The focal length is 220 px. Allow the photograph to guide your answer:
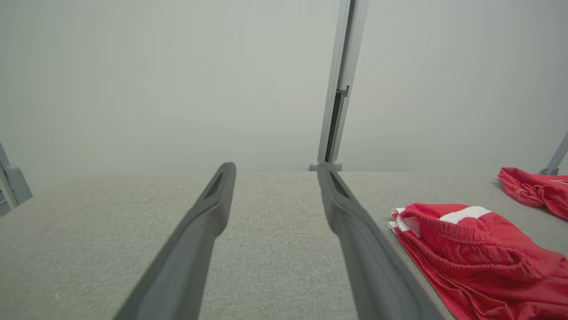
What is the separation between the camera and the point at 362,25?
60.6cm

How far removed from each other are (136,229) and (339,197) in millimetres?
287

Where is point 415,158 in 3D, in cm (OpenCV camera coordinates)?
(51.0, 1.8, 81.3)

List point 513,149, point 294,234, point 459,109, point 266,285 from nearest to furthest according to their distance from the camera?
point 266,285 < point 294,234 < point 459,109 < point 513,149

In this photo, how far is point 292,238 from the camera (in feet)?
0.867

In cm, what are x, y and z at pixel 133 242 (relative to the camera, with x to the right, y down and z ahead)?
(-17.4, 10.4, 24.8)

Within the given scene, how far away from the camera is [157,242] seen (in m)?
0.250

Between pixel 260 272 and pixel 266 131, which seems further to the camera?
pixel 266 131

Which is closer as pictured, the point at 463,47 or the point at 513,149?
the point at 463,47

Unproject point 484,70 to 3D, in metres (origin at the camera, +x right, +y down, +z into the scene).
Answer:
(0.684, -0.281, 0.692)

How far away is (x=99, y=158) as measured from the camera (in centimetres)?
67.1

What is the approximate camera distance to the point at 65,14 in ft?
1.663

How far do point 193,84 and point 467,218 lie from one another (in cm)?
66.0

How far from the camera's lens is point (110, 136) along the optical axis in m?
0.648

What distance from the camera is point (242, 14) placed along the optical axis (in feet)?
1.834

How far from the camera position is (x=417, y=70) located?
67.4cm

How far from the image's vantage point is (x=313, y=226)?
0.935ft

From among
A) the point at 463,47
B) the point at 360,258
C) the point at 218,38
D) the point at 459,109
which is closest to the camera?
the point at 360,258

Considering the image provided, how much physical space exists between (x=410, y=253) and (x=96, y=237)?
0.374m

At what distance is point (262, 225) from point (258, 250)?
4.3 cm

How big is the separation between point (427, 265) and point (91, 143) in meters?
0.870

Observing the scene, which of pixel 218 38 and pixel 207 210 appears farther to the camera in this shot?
pixel 218 38

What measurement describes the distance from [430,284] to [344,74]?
0.589m
